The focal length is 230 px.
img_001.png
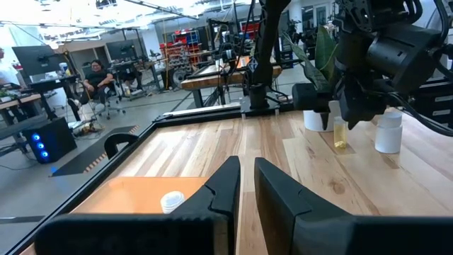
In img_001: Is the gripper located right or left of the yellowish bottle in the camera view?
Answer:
Left.
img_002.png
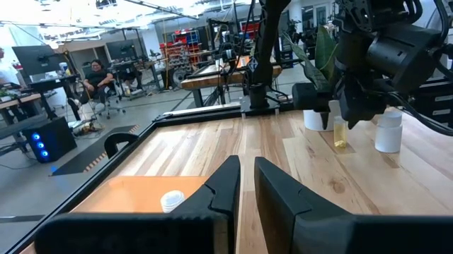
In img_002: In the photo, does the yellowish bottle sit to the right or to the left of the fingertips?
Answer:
Right.
